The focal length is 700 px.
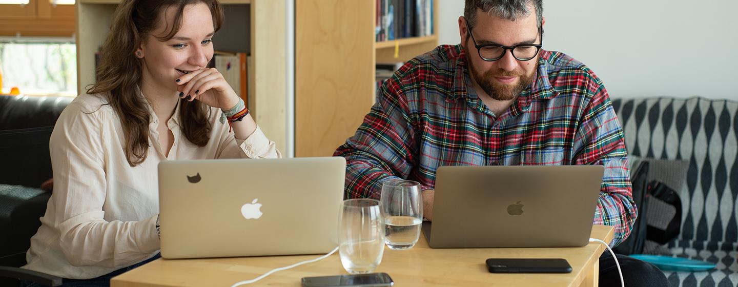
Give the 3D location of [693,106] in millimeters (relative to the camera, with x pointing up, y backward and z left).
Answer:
(136, -2555, -1188)

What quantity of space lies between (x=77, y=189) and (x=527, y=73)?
1086 mm

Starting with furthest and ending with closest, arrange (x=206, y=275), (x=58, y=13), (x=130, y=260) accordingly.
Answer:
(x=58, y=13) → (x=130, y=260) → (x=206, y=275)

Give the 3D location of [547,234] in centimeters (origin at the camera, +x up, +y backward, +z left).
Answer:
(-17, -128, -33)

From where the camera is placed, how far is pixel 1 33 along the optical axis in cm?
418

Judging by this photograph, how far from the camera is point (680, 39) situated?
109 inches

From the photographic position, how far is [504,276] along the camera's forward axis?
1.13 meters

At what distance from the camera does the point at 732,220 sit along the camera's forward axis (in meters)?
2.44

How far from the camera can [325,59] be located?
8.83ft

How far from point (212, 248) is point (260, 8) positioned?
1.41 m

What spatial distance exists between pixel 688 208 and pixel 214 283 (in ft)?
6.48

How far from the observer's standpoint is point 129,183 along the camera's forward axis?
61.4 inches

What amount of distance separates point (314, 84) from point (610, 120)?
1.24 metres

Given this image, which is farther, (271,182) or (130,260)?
(130,260)

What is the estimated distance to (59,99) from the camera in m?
2.47

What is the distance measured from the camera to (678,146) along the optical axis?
253 cm

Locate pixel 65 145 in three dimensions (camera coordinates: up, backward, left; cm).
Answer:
(0, -148, 65)

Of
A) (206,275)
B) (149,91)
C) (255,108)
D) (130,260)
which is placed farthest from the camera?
(255,108)

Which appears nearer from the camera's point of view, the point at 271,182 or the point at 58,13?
the point at 271,182

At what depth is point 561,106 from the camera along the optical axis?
1826 millimetres

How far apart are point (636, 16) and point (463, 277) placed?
208 cm

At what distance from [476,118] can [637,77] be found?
4.25ft

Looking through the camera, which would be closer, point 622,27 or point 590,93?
point 590,93
